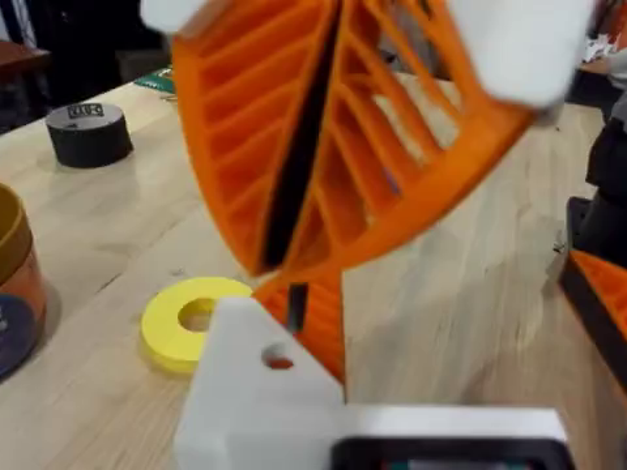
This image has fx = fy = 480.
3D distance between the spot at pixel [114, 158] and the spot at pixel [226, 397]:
54.6 centimeters
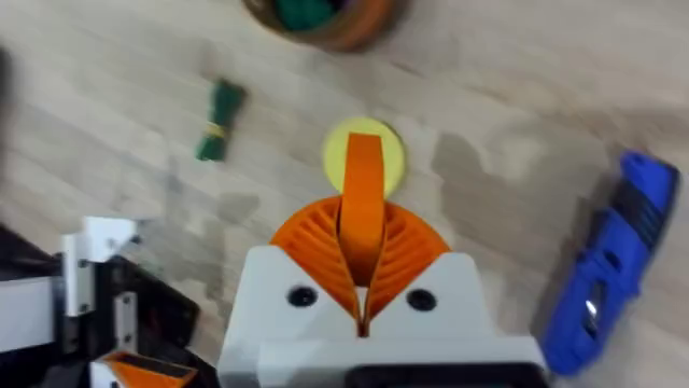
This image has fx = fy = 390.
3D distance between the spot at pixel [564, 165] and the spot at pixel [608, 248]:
8.6 centimeters
